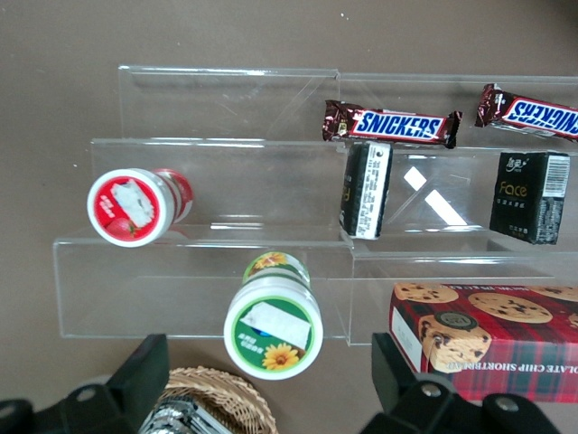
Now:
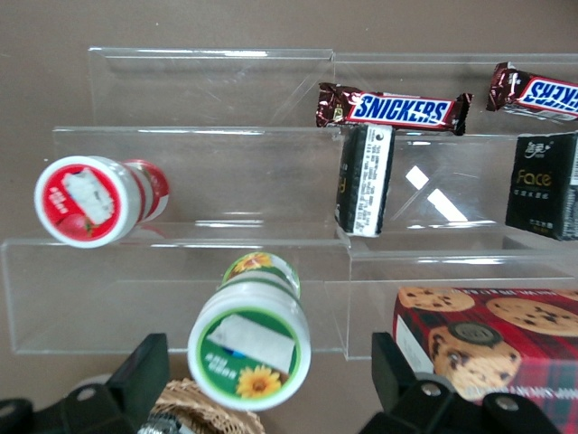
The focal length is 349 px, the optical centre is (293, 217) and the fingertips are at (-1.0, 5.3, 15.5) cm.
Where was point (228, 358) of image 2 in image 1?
[256, 337]
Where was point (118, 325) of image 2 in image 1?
[151, 313]
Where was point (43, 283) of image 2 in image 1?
[86, 277]
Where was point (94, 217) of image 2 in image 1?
[137, 221]
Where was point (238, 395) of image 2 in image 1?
[264, 367]
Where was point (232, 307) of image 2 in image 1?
[261, 296]
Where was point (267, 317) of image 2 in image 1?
[288, 304]
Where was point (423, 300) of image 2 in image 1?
[414, 294]
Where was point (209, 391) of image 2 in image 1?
[241, 365]
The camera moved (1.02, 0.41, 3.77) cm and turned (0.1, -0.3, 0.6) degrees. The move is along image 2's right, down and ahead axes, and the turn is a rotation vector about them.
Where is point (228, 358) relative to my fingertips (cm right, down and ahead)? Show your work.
In image 1: (256, 337)
Lens distortion: small
With the camera's turn undone = (256, 337) rotated by (-0.1, 0.3, -0.6) degrees = (259, 338)
Disparity in x = 259 - 228 = 31 px
Pixels from centre = 259 - 293 = -34 px
Depth = (focal length × move right - pixels from centre × move ahead) / disparity = (349 × 1.02 - (-34) × 3.77) / 31 = (355.98 - (-128.18)) / 31 = 484.16 / 31 = 15.6 cm
Right of the camera = (x - centre x) × depth / focal length = (228 - 293) × 15.6 / 349 = -2.9 cm
Down from the camera = (y - centre y) × depth / focal length = (358 - 217) × 15.6 / 349 = 6.3 cm
Offset = (right, down, depth) - fingertips = (-2.9, 6.3, 15.6) - (-1.0, 5.3, 15.5) = (-1.9, 1.0, 0.1) cm
Would closing now pinch that exact spot? yes
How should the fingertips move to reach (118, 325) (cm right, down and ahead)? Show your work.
In image 1: (151, 313)
Lens distortion: small
With the camera's turn undone = (151, 313) rotated by (-0.1, 0.3, -0.6) degrees = (154, 315)
Disparity in x = 154 - 118 = 36 px
Pixels from centre = 154 - 293 = -139 px
Depth = (focal length × move right - pixels from centre × move ahead) / disparity = (349 × 1.02 - (-139) × 3.77) / 36 = (355.98 - (-524.03)) / 36 = 880.01 / 36 = 24.4 cm
Right of the camera = (x - centre x) × depth / focal length = (118 - 293) × 24.4 / 349 = -12.2 cm
Down from the camera = (y - centre y) × depth / focal length = (325 - 217) × 24.4 / 349 = 7.6 cm
Offset = (right, down, depth) - fingertips = (-12.2, 7.6, 24.4) - (-1.0, 5.3, 15.5) = (-11.2, 2.3, 8.9) cm
Would closing now pinch that exact spot? no
